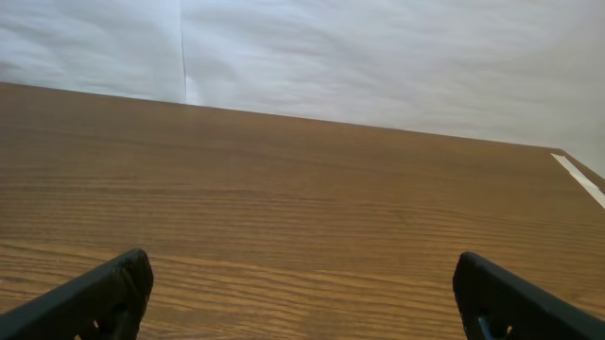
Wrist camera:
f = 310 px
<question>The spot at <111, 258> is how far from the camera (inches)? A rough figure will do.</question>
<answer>Around 12 inches.</answer>
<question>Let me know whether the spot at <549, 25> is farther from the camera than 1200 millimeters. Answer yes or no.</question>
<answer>No.</answer>
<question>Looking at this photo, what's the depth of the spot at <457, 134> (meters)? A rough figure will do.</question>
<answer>Around 0.64 meters.</answer>
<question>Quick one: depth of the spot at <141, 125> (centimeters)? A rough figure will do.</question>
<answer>Around 52 centimeters.</answer>
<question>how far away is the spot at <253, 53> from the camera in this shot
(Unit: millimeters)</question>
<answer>Around 563 millimeters.</answer>
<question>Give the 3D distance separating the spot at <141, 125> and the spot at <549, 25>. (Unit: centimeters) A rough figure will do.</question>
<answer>Around 71 centimeters.</answer>
